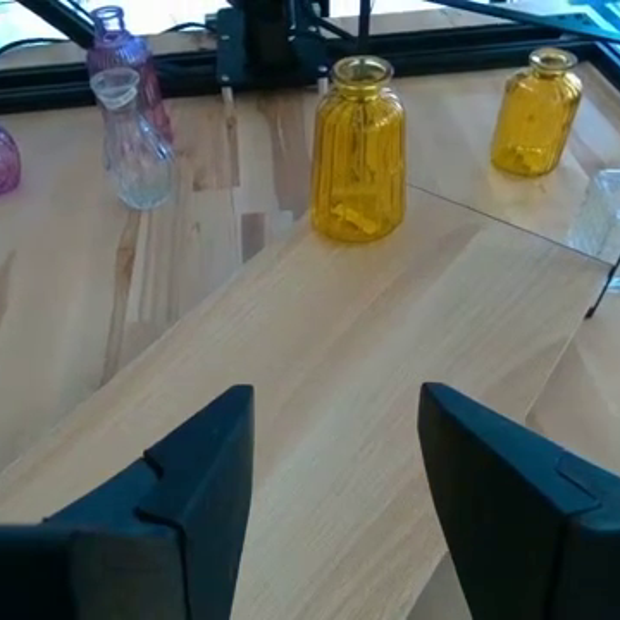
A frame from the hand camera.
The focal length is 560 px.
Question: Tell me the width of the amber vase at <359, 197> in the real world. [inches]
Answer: Looks like 2.2 inches.

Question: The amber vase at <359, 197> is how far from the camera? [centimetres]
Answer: I'd estimate 36.3 centimetres.

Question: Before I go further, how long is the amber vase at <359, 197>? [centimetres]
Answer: Estimated 11.6 centimetres.

